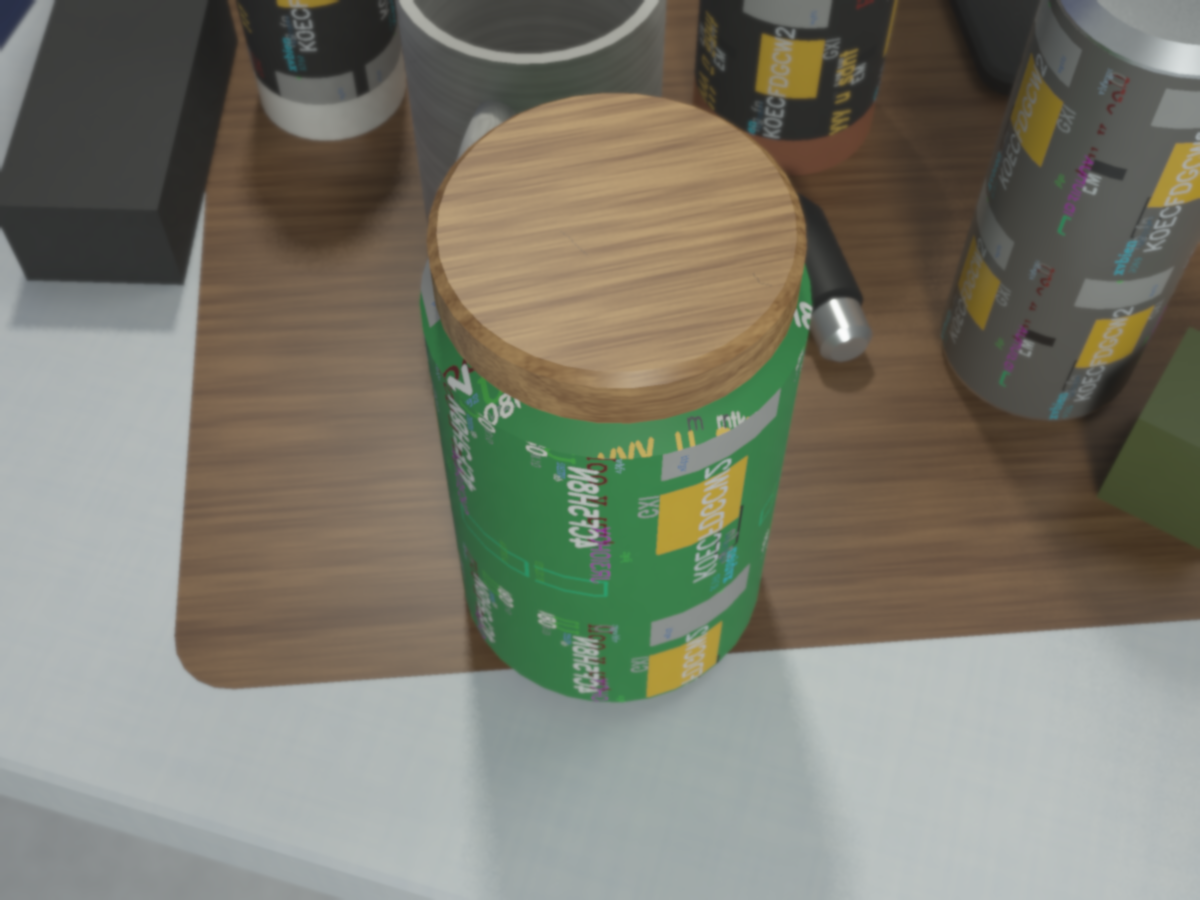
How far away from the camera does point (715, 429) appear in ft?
0.926

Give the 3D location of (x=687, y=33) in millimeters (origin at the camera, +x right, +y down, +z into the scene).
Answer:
(28, -133, 502)

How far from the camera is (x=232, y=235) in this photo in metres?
0.457

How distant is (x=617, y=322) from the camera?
0.271 metres

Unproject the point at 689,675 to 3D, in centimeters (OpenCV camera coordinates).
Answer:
(2.1, 5.4, 37.3)

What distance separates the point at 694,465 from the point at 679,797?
113 millimetres

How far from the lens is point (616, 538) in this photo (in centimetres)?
30.5

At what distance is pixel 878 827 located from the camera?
0.364 metres

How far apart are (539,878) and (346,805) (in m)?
0.049

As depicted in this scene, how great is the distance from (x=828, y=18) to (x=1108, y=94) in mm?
112

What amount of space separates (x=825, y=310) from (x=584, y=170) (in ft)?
0.490

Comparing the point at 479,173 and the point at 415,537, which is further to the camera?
the point at 415,537

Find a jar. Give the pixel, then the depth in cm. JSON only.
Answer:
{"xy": [614, 384], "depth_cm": 26.6}

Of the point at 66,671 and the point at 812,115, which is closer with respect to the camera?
the point at 66,671

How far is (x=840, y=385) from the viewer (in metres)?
0.430

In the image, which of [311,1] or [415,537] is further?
[311,1]

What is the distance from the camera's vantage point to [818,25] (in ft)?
1.377

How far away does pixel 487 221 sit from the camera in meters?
0.283
